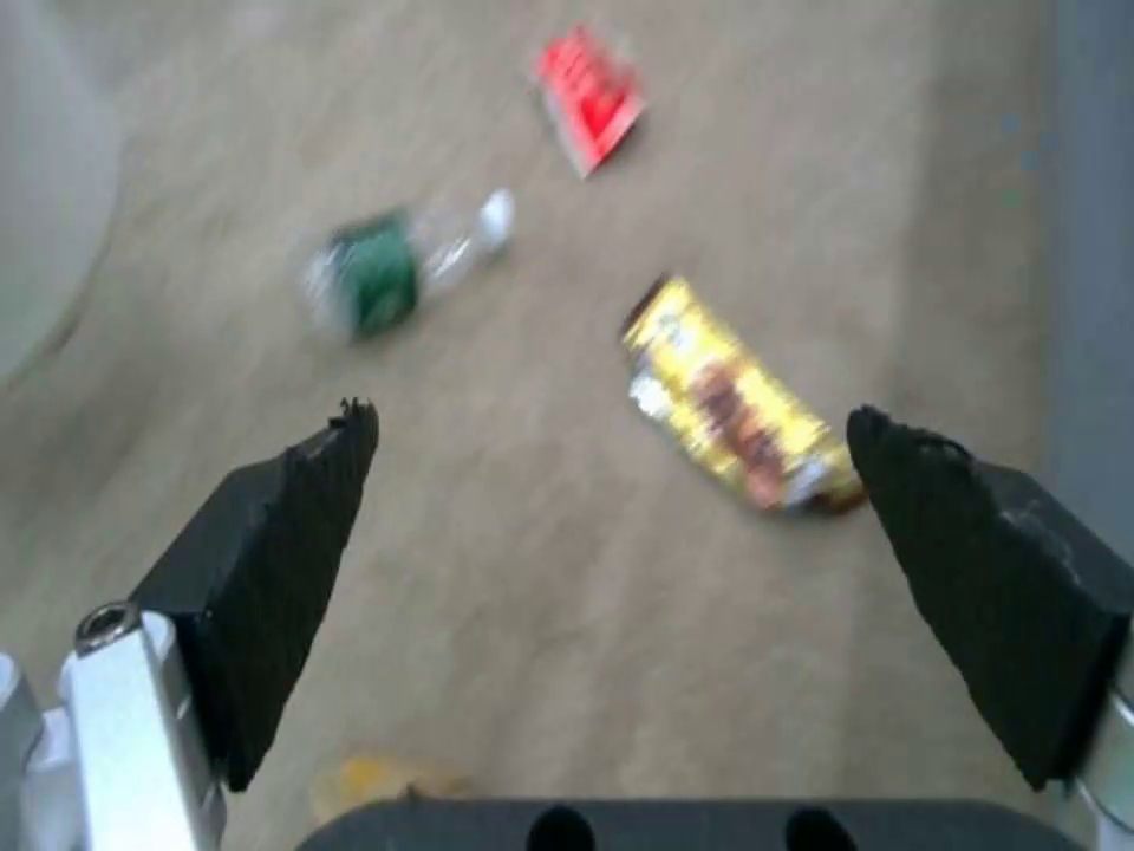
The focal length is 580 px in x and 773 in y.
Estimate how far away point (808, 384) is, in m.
0.47
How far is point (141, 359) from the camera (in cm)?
44.6
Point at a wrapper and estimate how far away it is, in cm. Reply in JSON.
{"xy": [732, 407], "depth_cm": 43.0}
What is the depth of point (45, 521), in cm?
38.1
